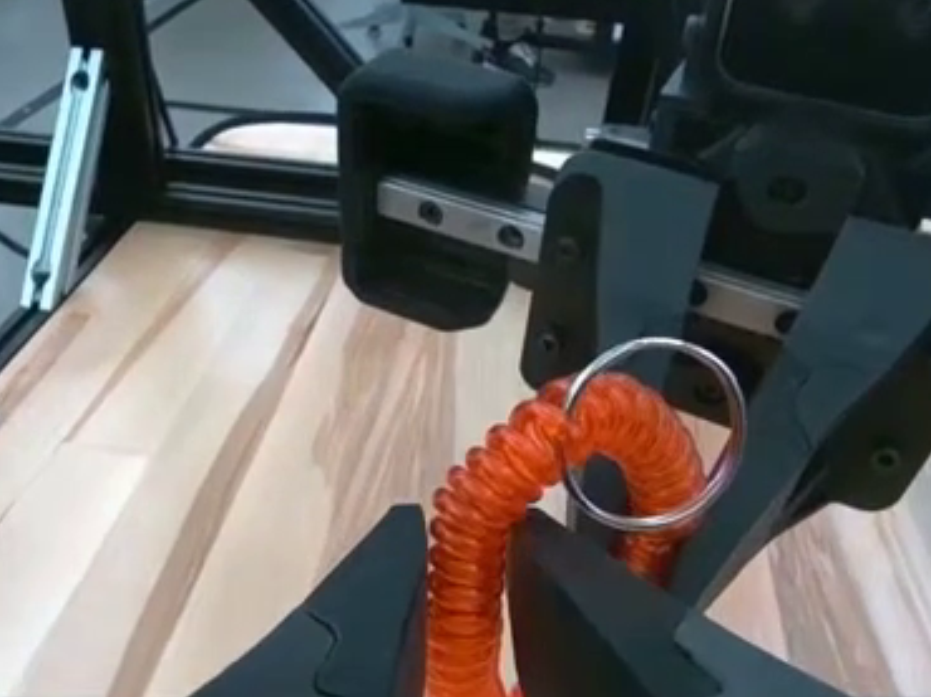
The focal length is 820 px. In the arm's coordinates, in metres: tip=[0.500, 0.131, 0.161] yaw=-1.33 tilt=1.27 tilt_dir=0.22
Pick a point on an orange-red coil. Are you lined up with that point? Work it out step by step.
Orange-red coil: pixel (622, 426)
Where the gripper would land if lowered straight down: (467, 535)
Error right in the image ≈ 0.019 m
Error up in the image ≈ 0.005 m
Image right, in the arm's axes = (cos(yaw), sin(yaw)) = (cos(-1.33), sin(-1.33)) = (0.238, -0.971)
Image up, in the arm's axes = (-sin(yaw), cos(yaw)) = (0.971, 0.238)
Move = error right × image right + error up × image up = 0.019 × (0.238, -0.971) + 0.005 × (0.971, 0.238) = (0.009, -0.017) m
New position = tip + move = (0.500, 0.131) + (0.009, -0.017) = (0.509, 0.114) m
Length of the move = √(0.009² + (-0.017)²) = 0.019 m
Lined up (within 0.02 m)? 0.019 < 0.02, so yes
